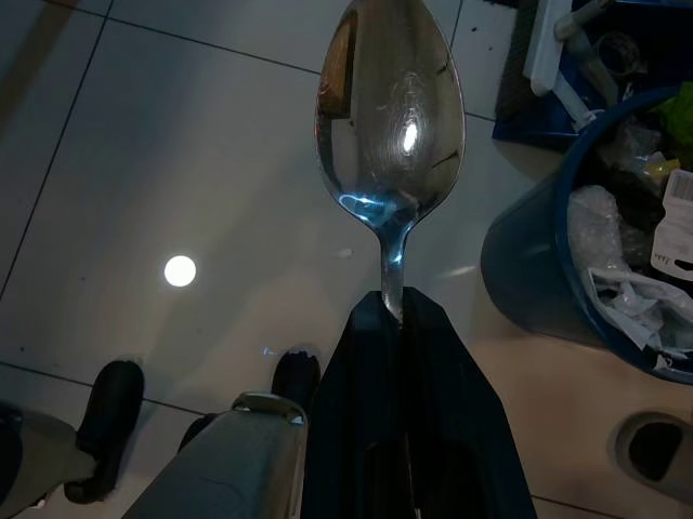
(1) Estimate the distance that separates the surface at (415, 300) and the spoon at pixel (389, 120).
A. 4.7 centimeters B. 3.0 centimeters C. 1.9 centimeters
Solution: A
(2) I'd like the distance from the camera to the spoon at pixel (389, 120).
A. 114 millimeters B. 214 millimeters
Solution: A
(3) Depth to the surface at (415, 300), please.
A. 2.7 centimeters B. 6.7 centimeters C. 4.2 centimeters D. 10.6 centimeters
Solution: D
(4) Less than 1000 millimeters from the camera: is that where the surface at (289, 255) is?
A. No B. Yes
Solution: B
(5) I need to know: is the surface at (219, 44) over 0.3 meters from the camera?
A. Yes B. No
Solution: A
